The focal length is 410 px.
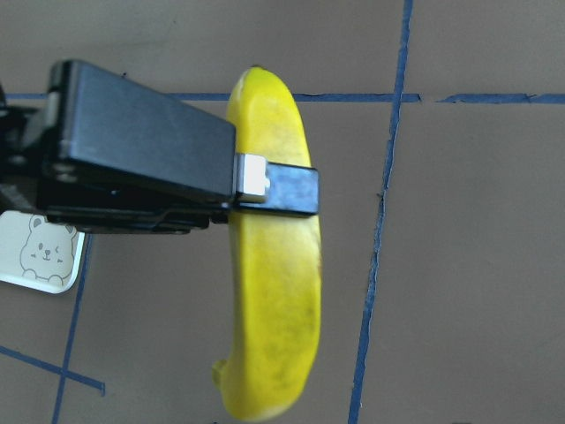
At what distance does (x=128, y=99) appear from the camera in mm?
108

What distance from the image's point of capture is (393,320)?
41.9cm

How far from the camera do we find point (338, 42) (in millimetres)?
485

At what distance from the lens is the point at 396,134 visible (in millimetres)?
445

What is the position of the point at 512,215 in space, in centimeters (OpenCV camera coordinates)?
(22.1, 0.4, 39.4)

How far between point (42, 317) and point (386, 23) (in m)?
0.61

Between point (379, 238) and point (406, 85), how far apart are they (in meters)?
0.17

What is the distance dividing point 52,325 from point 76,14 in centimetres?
48.8

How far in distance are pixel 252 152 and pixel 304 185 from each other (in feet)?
0.07

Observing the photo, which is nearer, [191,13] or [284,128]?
[284,128]

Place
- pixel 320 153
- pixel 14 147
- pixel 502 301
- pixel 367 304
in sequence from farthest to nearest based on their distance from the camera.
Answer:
pixel 320 153 → pixel 367 304 → pixel 502 301 → pixel 14 147

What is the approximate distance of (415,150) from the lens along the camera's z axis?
435 mm

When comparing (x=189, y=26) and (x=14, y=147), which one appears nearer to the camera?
(x=14, y=147)

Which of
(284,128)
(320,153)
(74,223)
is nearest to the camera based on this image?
(74,223)

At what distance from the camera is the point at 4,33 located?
71.9 cm

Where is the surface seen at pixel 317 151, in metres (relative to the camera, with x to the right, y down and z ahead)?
(0.039, -0.069, 0.475)

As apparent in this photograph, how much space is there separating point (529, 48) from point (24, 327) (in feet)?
2.43

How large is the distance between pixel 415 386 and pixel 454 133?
0.848 ft

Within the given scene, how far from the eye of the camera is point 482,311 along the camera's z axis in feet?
1.28

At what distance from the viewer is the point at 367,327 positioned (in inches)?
16.83

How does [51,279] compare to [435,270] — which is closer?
[435,270]

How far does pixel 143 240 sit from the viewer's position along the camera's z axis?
1.795ft

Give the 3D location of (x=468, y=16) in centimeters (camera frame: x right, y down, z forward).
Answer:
(19.7, -20.7, 43.5)
